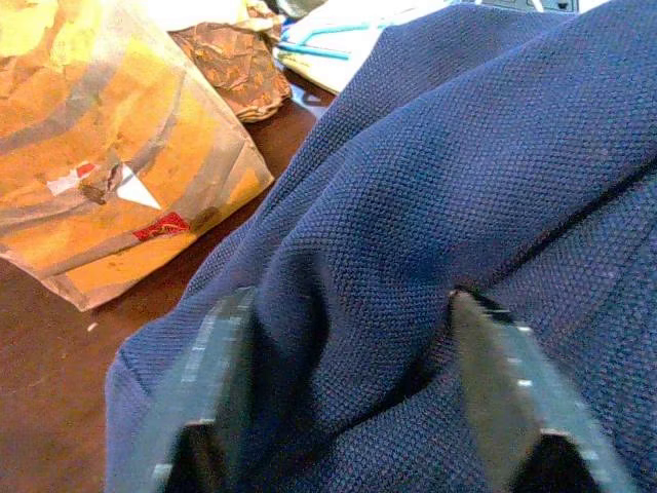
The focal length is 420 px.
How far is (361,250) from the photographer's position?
0.288 feet

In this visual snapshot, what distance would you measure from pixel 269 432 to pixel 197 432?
3.7 centimetres

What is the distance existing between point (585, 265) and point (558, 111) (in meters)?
0.034

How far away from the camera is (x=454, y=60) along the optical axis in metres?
0.120

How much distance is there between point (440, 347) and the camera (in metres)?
0.095

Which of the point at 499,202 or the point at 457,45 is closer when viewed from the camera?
the point at 499,202

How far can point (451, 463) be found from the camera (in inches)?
3.60

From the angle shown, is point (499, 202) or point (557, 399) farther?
point (499, 202)

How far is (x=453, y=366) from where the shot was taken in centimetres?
9.3

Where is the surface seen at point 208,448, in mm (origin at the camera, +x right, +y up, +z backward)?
(-20, -32, -64)

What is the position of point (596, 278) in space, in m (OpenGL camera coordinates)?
(0.053, -0.007, -0.084)

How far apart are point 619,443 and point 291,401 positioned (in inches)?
2.72

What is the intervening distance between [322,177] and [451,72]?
5.0 centimetres

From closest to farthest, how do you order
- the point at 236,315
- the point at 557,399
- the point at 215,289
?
the point at 557,399
the point at 236,315
the point at 215,289

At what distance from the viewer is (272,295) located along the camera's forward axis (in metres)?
0.093

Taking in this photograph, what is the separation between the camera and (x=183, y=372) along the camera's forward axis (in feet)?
0.236

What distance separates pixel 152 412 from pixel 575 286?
3.25 inches

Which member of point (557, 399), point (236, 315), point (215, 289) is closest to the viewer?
point (557, 399)

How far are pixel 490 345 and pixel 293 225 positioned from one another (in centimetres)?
5.4

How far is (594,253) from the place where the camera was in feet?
0.280

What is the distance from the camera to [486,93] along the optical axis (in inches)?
3.55

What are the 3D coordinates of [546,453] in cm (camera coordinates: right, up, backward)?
(3.2, -3.2, -6.3)

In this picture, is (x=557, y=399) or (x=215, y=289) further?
(x=215, y=289)
